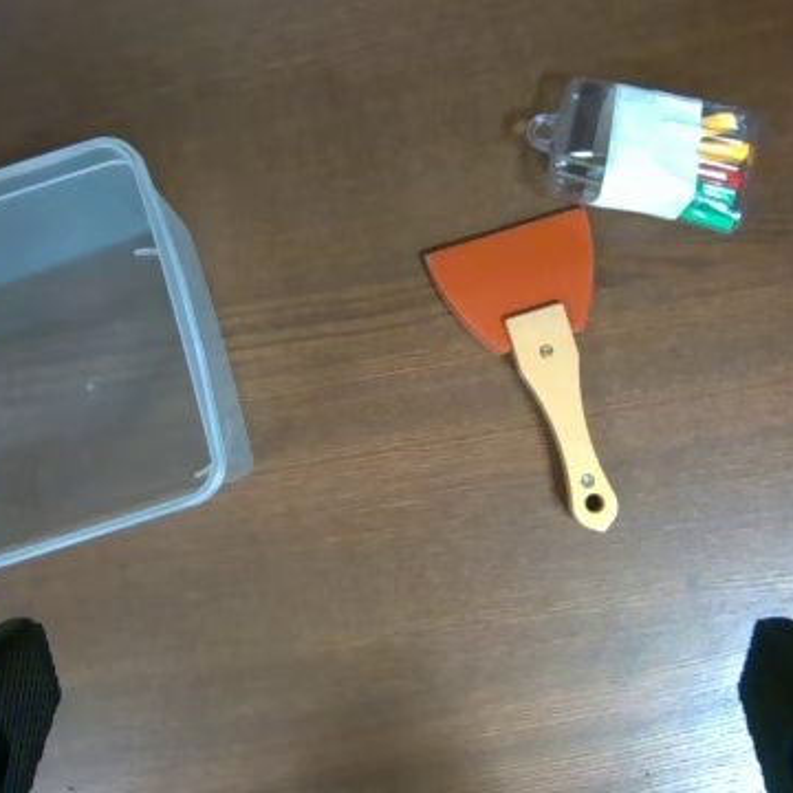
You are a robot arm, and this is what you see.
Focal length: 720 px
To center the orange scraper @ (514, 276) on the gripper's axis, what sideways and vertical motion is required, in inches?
2.8 to the right, then 1.6 down
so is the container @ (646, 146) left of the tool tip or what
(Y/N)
N.
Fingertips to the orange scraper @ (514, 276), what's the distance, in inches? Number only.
13.7
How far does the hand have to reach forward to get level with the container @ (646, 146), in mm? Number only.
346
